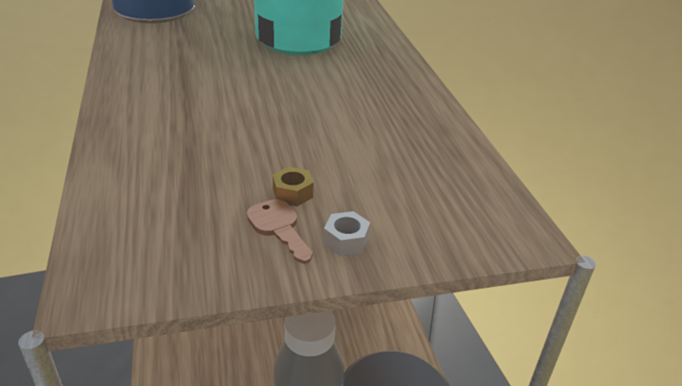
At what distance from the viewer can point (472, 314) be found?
168.2 centimetres

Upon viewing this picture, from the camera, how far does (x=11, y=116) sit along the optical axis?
94.64 inches

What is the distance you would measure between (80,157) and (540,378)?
282 millimetres

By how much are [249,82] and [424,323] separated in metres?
0.502

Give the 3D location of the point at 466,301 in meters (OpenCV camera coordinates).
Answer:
(0.351, 0.306, 1.718)

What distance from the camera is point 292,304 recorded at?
10.23 inches

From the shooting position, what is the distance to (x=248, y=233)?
294 mm

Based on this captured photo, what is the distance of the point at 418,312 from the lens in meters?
0.834

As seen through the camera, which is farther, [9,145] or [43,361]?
[9,145]

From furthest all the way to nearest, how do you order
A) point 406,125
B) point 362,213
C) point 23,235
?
point 23,235 > point 406,125 > point 362,213

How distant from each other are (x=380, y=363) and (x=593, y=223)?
69.64 inches

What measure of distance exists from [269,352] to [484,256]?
0.883ft

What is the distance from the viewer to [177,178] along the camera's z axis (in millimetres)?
328

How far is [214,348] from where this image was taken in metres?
0.504

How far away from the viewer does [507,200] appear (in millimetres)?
325

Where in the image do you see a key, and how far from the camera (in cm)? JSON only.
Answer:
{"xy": [280, 226], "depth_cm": 29.4}

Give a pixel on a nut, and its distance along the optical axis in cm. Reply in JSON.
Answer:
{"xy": [293, 179], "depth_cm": 32.3}

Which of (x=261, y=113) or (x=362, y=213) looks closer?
(x=362, y=213)

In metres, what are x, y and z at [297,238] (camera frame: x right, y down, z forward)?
(-0.021, 0.021, 0.289)
